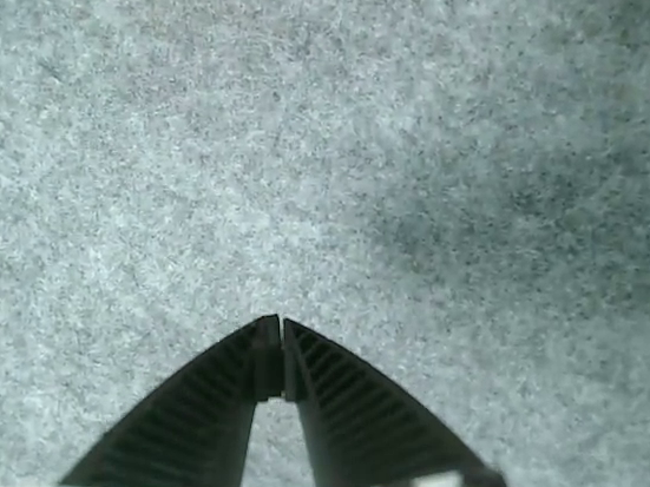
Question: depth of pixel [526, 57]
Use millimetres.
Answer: 154

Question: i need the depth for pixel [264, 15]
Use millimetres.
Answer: 160

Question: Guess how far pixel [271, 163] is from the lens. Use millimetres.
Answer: 169

